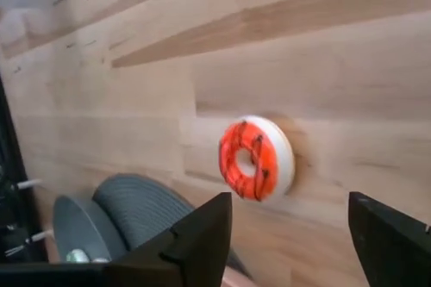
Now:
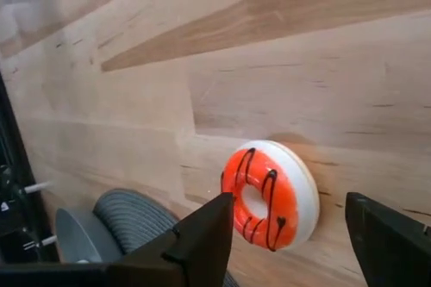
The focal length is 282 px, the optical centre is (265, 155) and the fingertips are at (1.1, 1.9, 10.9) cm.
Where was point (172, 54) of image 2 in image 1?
[179, 53]
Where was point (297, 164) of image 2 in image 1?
[279, 131]
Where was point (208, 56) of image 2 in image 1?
[210, 54]
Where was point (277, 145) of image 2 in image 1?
[265, 119]
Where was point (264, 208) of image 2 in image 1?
[252, 168]
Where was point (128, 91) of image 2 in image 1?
[135, 86]
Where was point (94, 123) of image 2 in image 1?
[99, 116]
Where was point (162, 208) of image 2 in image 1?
[163, 187]
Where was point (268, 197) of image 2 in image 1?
[257, 157]
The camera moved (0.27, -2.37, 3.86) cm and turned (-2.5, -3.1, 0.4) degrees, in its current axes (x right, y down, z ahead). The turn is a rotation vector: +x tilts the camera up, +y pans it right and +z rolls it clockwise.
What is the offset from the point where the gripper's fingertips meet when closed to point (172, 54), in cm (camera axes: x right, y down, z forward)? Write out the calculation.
Match in image 1: (179, 53)
Lens distortion: small
With the camera's turn undone = (179, 53) rotated by (2.5, 3.1, -0.4) degrees = (193, 41)
Shift in x = 193 - 172 = 21 px
Pixels from centre = 193 - 265 = -72 px
Depth = (focal length * move right - pixels from centre * move ahead) / shift = (282 * 0.27 - (-72) * 3.86) / 21 = (76.14 - (-277.92)) / 21 = 354.06 / 21 = 16.9 cm
Right of the camera = (x - centre x) * depth / focal length = (172 - 265) * 16.9 / 282 = -5.6 cm
Down from the camera = (y - centre y) * depth / focal length = (54 - 155) * 16.9 / 282 = -6.1 cm
Offset = (right, down, depth) - fingertips = (-5.6, -6.1, 16.9) - (1.1, 1.9, 10.9) = (-6.7, -8.0, 6.0) cm
Between the fingers? no
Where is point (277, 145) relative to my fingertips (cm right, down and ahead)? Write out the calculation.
Match in image 1: (265, 119)
Lens distortion: small
With the camera's turn undone = (265, 119) rotated by (2.5, 3.1, -0.4) degrees = (280, 106)
Shift in y = 106 - 145 = -39 px
Pixels from centre = 106 - 155 = -49 px
Depth = (focal length * move down - pixels from centre * move ahead) / shift = (282 * (-2.37) - (-49) * 3.86) / (-39) = (-668.34 - (-189.14)) / (-39) = -479.2 / (-39) = 12.3 cm
Right of the camera = (x - centre x) * depth / focal length = (277 - 265) * 12.3 / 282 = 0.5 cm
Down from the camera = (y - centre y) * depth / focal length = (145 - 155) * 12.3 / 282 = -0.4 cm
Offset = (right, down, depth) - fingertips = (0.5, -0.4, 12.3) - (1.1, 1.9, 10.9) = (-0.6, -2.3, 1.4) cm
Between the fingers? no
